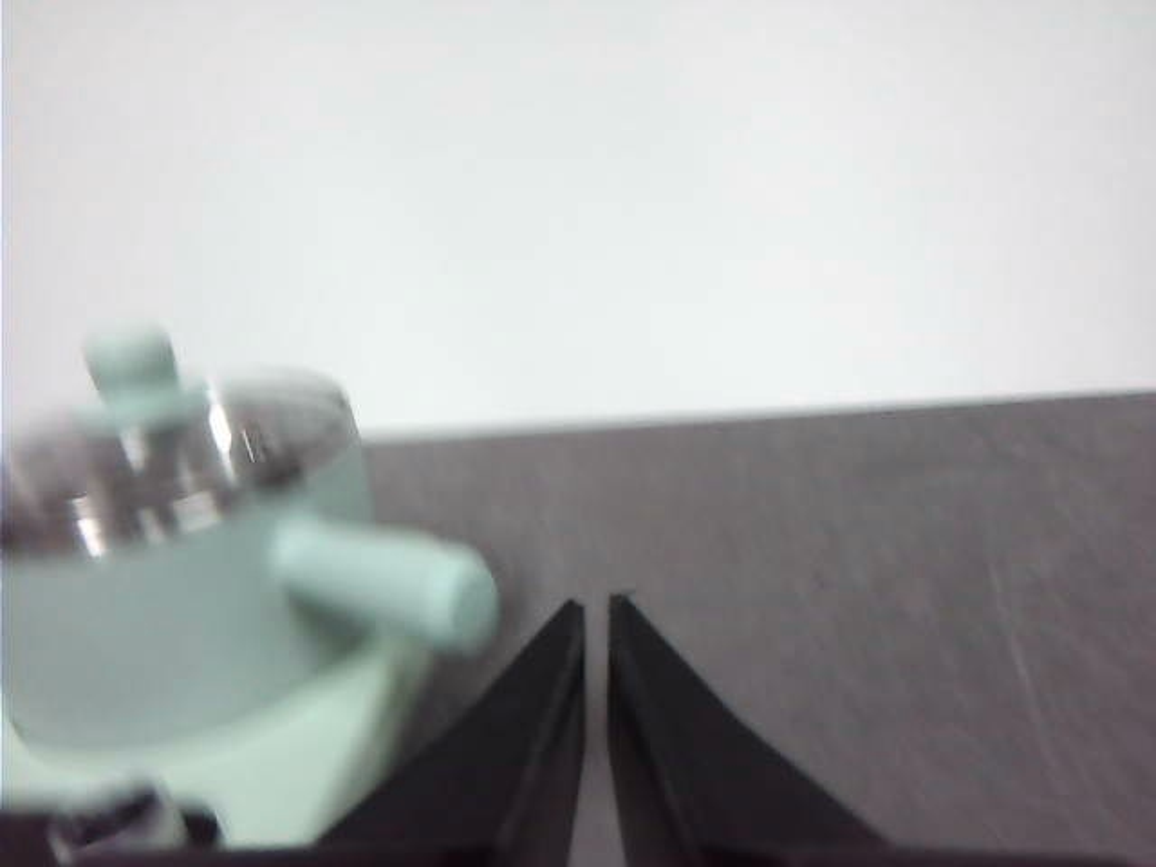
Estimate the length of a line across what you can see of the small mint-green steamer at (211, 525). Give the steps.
Real size ≈ 15.4 cm
Edges: (152, 331), (266, 704)
Size in pixels = √((266 − 152)² + (704 − 331)²) = 390 px
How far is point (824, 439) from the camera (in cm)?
65.8
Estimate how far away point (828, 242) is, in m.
0.675
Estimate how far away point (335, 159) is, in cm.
69.0
